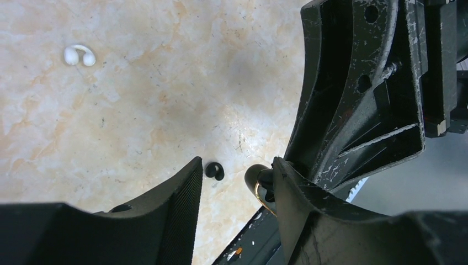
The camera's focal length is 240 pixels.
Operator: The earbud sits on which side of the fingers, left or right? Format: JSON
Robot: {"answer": "left"}
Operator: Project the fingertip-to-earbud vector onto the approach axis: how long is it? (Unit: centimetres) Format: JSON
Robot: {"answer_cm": 13.5}
